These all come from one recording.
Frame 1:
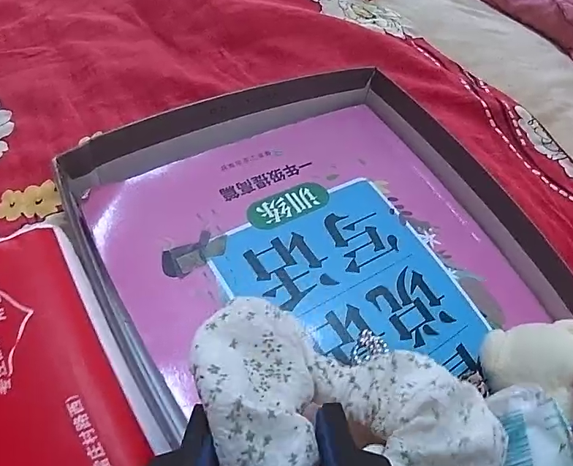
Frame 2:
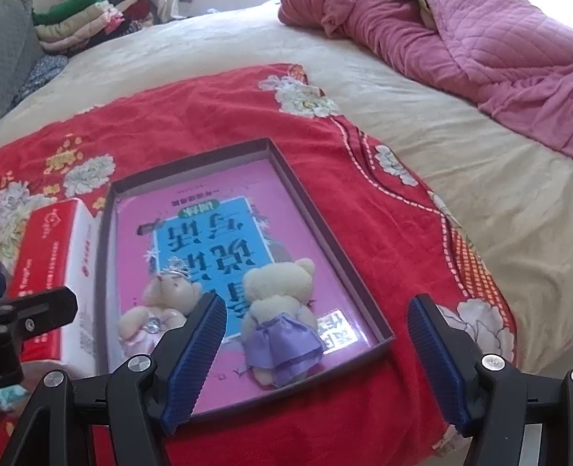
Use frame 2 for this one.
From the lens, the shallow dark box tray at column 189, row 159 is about 39.7 cm away.
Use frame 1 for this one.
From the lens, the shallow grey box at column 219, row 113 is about 26.4 cm away.
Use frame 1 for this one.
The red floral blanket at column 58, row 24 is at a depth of 34.7 cm.
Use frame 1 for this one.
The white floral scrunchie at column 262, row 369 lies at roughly 11.3 cm from the camera.
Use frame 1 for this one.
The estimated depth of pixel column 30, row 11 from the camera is 35.7 cm.
